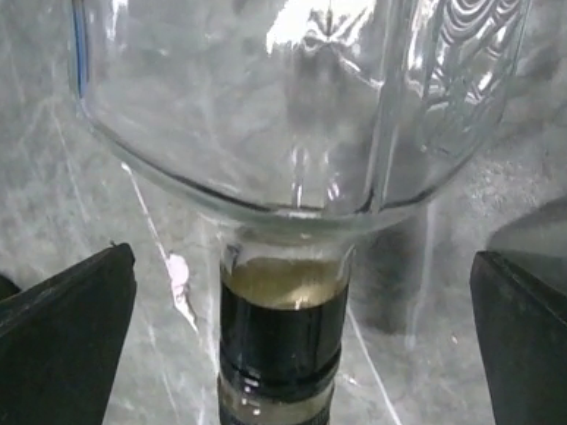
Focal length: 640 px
1. Compared with the spot at pixel [224, 378], is the spot at pixel [561, 109] farther from the camera?
No
2. What's the z-distance of the spot at pixel [54, 227] from the camera? Give it in mm. Leave out the unit.
285
3. Where along the depth axis is the spot at pixel [422, 386], counting from the camera? Give it in mm. Leave out the unit.
183
4. Would the spot at pixel [194, 239] be more than 100 mm from the camera in this shot?
Yes
5. how about the spot at pixel [279, 324], is it farther than 200 mm from the camera
No
6. Please determine how far apart the spot at pixel [279, 324] and the spot at pixel [54, 227] are. Give it in mm. Leave out the unit.
179
